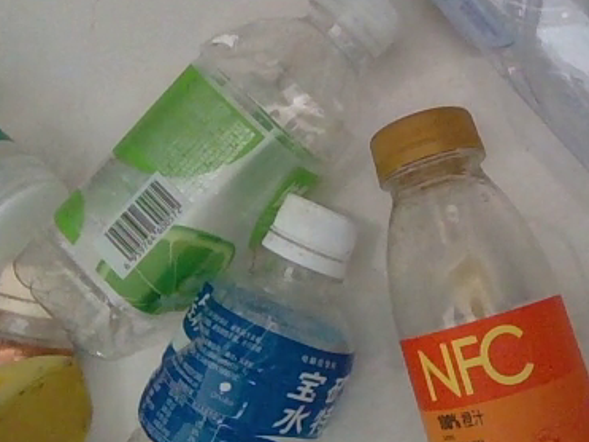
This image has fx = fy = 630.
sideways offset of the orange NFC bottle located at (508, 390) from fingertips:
Right: 3.5 centimetres.
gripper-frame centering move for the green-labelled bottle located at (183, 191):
Left: 6.9 centimetres and down: 2.8 centimetres.
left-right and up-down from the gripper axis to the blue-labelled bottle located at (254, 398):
Left: 4.2 centimetres and down: 7.5 centimetres.
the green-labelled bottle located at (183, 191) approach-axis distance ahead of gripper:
11.1 centimetres.
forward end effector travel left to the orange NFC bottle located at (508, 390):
6.7 centimetres.
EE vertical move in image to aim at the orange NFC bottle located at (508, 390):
Down.
